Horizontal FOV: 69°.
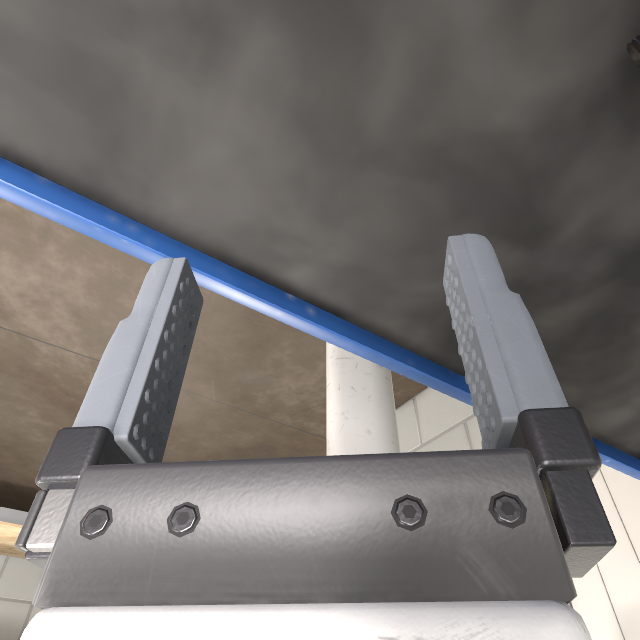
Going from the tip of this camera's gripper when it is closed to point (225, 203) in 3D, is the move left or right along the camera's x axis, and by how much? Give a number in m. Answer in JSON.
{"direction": "left", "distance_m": 0.035}

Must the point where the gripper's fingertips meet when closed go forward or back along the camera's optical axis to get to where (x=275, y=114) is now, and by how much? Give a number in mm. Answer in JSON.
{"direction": "forward", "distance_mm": 24}

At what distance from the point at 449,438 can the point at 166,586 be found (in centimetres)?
175.4

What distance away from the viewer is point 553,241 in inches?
7.50

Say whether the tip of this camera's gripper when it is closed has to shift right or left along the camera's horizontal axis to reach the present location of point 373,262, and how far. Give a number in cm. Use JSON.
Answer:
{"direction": "right", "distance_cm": 2.3}

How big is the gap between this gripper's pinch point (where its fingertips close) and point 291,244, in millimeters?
66

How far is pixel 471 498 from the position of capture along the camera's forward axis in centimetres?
6.4

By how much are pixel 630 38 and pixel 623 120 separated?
2.6 cm

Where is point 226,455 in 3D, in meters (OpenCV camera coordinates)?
(-0.471, 0.683, 2.355)

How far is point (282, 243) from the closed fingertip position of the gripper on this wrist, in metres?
0.067

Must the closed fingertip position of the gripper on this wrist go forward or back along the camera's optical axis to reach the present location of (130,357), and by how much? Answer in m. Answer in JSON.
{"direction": "back", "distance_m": 0.028}

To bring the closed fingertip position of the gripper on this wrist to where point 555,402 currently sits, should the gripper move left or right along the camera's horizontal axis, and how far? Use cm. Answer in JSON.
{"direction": "right", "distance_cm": 4.3}

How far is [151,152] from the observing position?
16.4 centimetres

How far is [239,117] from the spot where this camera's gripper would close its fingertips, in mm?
64

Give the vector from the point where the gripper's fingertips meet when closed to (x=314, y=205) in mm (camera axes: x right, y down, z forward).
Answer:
(-1, -30, 49)

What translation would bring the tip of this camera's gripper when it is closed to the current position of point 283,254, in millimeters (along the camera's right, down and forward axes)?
(-15, -14, 67)

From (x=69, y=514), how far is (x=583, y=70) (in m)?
0.175

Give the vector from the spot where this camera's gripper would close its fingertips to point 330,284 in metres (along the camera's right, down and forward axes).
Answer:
(0.005, -0.002, 0.079)

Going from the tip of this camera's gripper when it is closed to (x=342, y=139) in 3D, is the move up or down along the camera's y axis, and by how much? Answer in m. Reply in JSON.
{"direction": "up", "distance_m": 0.048}

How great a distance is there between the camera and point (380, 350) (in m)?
0.230
